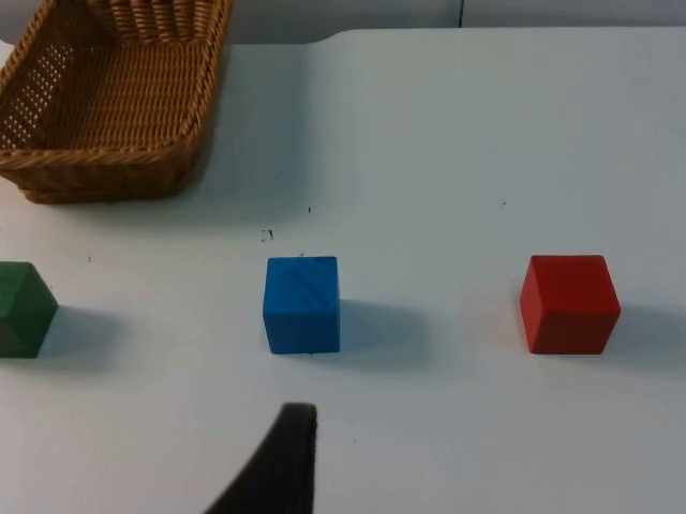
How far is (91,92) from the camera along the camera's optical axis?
67.3 cm

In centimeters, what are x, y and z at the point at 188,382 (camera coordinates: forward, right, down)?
(45.1, -10.6, 7.4)

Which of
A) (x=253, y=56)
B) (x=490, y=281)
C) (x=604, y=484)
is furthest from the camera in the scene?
(x=253, y=56)

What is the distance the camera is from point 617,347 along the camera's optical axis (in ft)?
1.50

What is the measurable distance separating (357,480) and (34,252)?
0.33m

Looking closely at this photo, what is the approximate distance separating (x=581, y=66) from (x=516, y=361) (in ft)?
1.26

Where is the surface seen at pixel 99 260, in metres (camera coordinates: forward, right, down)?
(0.530, -0.196, -0.012)

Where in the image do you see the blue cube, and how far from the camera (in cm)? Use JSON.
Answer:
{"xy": [302, 303], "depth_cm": 42.9}

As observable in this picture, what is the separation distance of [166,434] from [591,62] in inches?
22.17

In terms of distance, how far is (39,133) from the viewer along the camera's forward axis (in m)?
0.62

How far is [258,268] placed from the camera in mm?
519

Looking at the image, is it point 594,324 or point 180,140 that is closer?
point 594,324

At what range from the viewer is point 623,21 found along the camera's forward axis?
0.76 m

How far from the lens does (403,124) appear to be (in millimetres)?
634

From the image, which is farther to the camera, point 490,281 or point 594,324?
point 490,281

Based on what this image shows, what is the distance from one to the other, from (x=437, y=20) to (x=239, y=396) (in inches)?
21.08

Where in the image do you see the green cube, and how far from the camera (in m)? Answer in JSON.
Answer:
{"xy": [23, 308], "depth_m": 0.450}

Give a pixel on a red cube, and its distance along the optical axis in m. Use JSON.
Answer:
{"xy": [569, 303], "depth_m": 0.420}

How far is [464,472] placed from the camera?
0.40m

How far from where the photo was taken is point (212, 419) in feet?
1.42

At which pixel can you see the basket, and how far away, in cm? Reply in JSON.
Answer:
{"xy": [107, 106], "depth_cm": 65.6}
